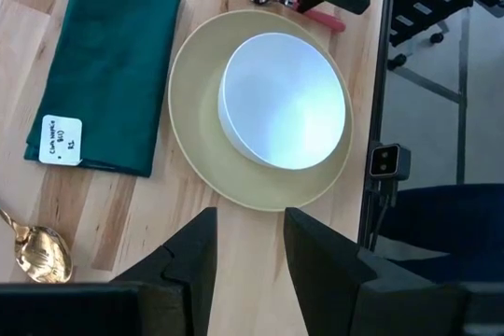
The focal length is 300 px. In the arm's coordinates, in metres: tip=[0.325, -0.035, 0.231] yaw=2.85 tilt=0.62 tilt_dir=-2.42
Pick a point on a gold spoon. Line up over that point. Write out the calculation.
Gold spoon: pixel (39, 252)
Going straight down, the gripper lands at: (161, 223)
Offset right in the image ≈ -0.113 m
Offset up in the image ≈ -0.027 m
Image right, in the arm's axes = (cos(yaw), sin(yaw)) = (cos(2.85), sin(2.85)) = (-0.958, 0.287)
Image up, in the arm's axes = (-sin(yaw), cos(yaw)) = (-0.287, -0.958)
Move = offset right × image right + offset up × image up = -0.113 × (-0.958, 0.287) + (-0.027) × (-0.287, -0.958) = (0.116, -0.007) m
Target = tip + move = (0.325, -0.035) + (0.116, -0.007) = (0.441, -0.042) m
Length of the move = √(0.116² + (-0.007)²) = 0.116 m
Lined up already (within 0.02 m)? 0.116 ≥ 0.02, so no
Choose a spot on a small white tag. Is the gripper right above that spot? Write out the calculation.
Small white tag: pixel (58, 140)
Going straight down, the gripper lands at: (161, 223)
Offset right in the image ≈ -0.106 m
Offset up in the image ≈ 0.081 m
Image right, in the arm's axes = (cos(yaw), sin(yaw)) = (cos(2.85), sin(2.85)) = (-0.958, 0.287)
Image up, in the arm's axes = (-sin(yaw), cos(yaw)) = (-0.287, -0.958)
Move = offset right × image right + offset up × image up = -0.106 × (-0.958, 0.287) + 0.081 × (-0.287, -0.958) = (0.078, -0.108) m
Target = tip + move = (0.325, -0.035) + (0.078, -0.108) = (0.403, -0.143) m
Length of the move = √(0.078² + (-0.108)²) = 0.133 m
Lined up (within 0.02 m)? 0.133 ≥ 0.02, so no
